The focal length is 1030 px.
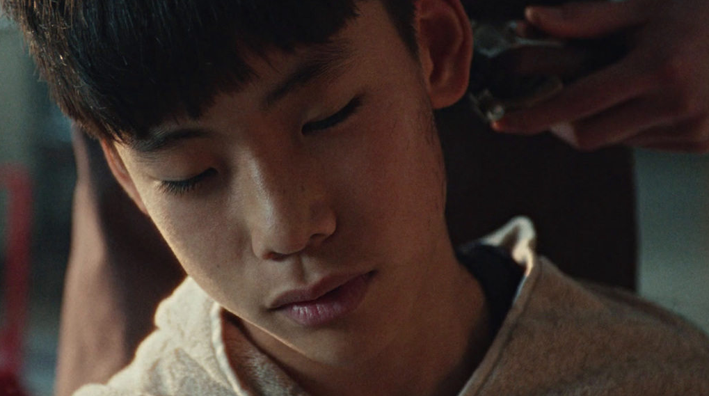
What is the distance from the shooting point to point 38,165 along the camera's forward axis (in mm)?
4921

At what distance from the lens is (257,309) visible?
0.88 meters

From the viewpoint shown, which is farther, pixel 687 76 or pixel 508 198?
pixel 508 198

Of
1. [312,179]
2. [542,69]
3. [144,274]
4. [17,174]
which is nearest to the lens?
[312,179]

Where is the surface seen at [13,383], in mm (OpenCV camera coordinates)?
(-870, 475, 2590)

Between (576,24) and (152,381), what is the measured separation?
559 millimetres

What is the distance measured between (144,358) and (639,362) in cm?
52

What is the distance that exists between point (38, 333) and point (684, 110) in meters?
3.23

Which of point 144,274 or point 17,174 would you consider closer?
point 144,274

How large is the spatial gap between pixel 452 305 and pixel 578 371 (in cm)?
15

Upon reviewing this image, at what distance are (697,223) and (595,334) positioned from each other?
176 inches

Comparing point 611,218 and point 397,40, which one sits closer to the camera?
point 397,40

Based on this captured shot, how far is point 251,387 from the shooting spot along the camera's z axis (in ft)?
3.22

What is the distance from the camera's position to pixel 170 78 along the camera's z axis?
2.70ft

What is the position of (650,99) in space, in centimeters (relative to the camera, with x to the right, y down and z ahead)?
(31, -10, 111)

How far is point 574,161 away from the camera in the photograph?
1338 millimetres

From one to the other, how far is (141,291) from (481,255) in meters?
0.41

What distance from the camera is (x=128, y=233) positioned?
4.01 ft

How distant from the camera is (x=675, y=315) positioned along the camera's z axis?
1.20 m

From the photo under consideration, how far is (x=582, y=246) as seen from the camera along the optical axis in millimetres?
1368

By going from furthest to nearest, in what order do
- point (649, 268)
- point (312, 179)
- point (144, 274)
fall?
point (649, 268), point (144, 274), point (312, 179)

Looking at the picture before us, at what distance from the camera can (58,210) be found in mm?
4915

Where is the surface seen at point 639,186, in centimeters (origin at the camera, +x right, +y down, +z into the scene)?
(162, -7, 600)
